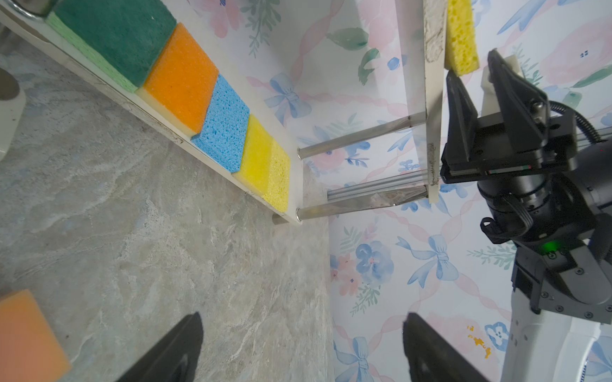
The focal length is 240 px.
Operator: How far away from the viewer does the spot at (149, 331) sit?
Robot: 273 millimetres
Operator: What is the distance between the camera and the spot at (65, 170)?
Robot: 230 millimetres
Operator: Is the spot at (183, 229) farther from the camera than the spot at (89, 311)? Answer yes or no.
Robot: yes
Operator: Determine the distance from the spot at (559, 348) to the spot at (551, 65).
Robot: 604 millimetres
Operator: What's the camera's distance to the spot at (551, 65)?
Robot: 560 millimetres
